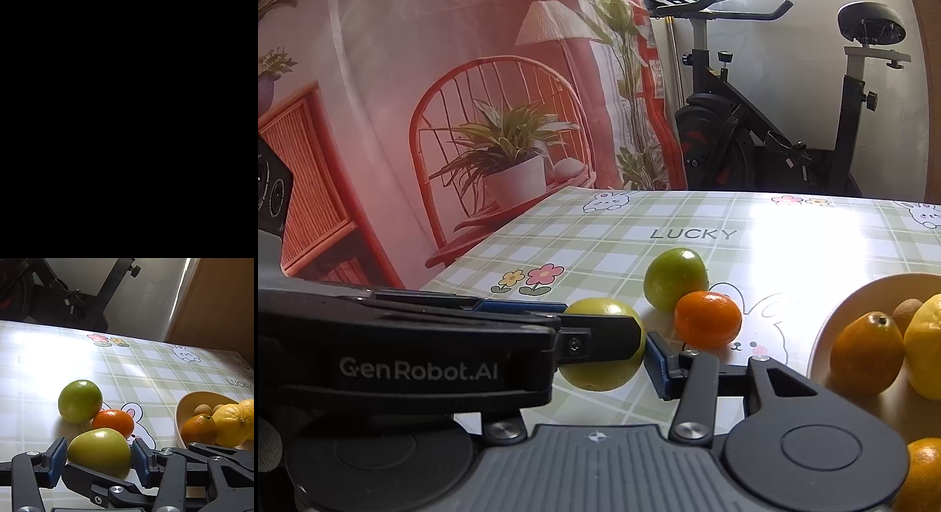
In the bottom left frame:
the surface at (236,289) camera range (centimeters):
61.0
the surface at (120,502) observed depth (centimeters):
9.8
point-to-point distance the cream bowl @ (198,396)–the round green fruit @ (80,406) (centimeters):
18.5
